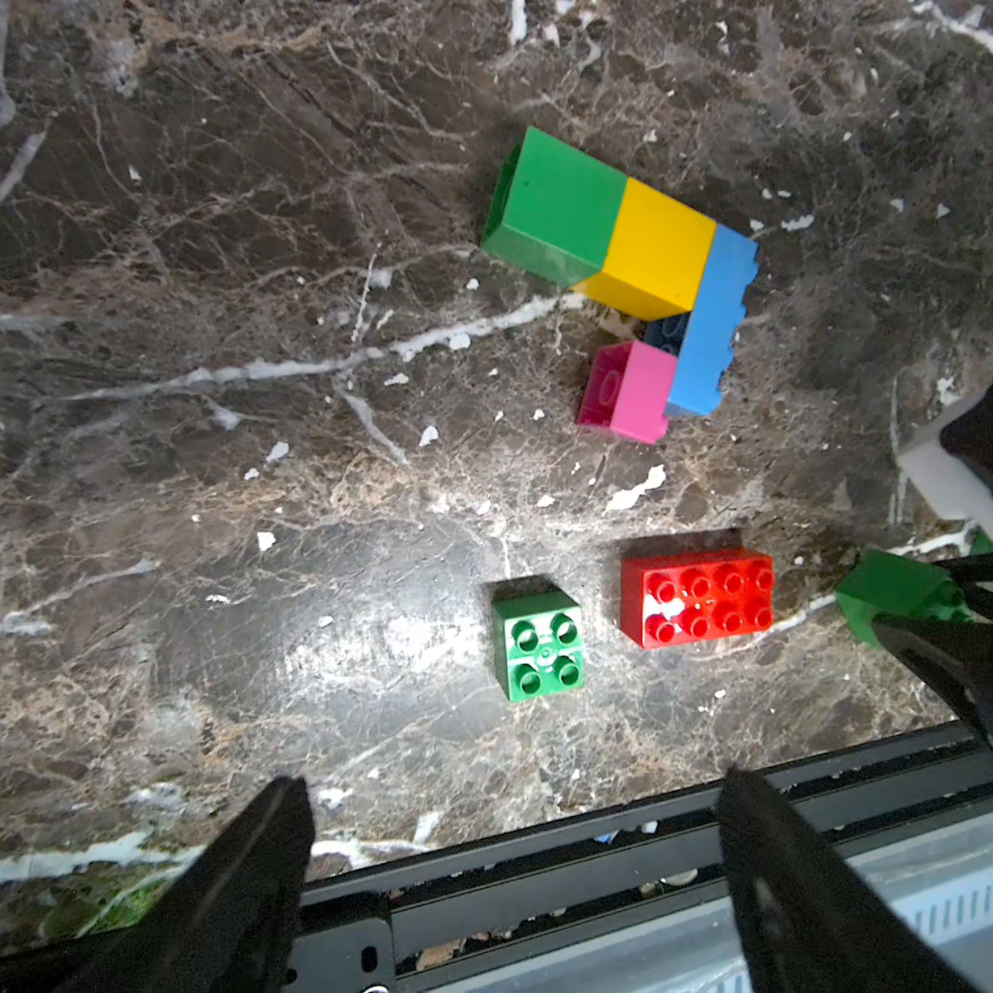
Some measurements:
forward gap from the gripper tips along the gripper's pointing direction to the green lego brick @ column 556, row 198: 14.5 cm
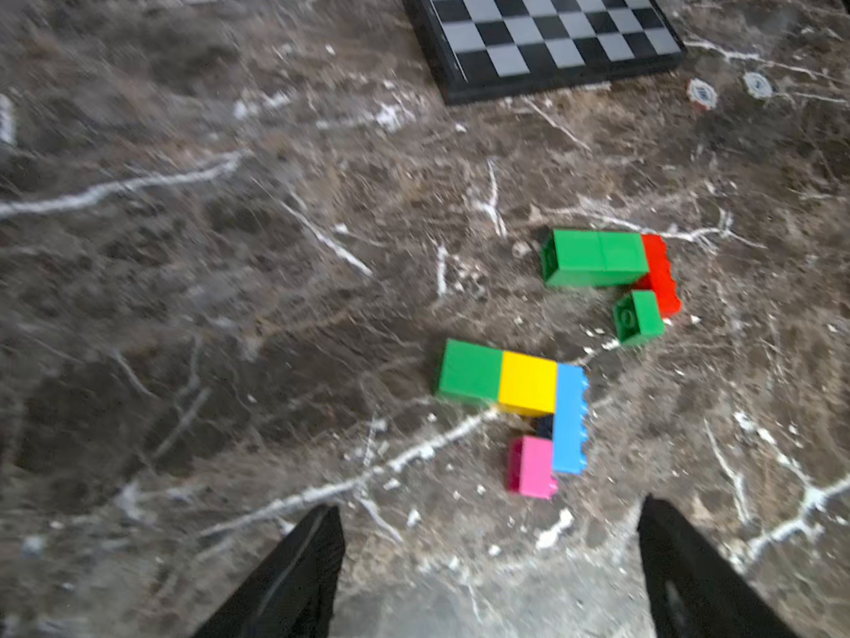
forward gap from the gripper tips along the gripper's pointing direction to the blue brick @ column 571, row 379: 16.2 cm
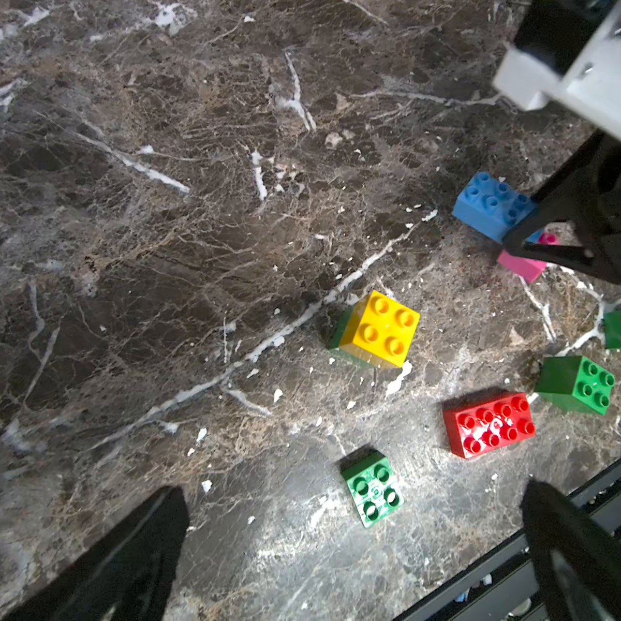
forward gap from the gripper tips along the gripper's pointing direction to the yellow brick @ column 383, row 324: 10.5 cm
